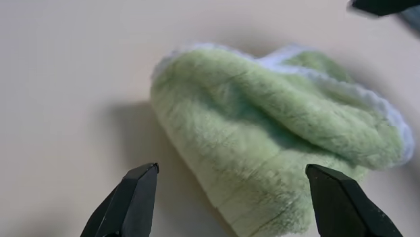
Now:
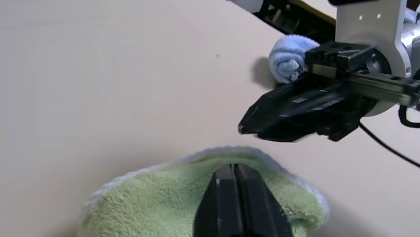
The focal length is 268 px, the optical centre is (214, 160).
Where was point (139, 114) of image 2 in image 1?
out of view
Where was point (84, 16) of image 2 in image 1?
out of view
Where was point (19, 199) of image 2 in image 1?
[97, 46]
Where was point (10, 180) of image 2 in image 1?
[88, 26]
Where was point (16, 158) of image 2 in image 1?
[92, 6]
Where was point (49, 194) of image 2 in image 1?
[124, 47]
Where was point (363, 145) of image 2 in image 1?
out of view
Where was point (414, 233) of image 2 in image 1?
out of view
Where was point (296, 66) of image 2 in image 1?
out of view
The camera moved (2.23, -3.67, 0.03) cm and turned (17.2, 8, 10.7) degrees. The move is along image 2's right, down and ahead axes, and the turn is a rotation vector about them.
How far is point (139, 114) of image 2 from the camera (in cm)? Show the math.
In image 1: out of view, so can't triangulate
Depth ~ 32.3 cm
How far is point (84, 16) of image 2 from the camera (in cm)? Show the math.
In image 1: out of view, so can't triangulate
Depth ~ 44.9 cm
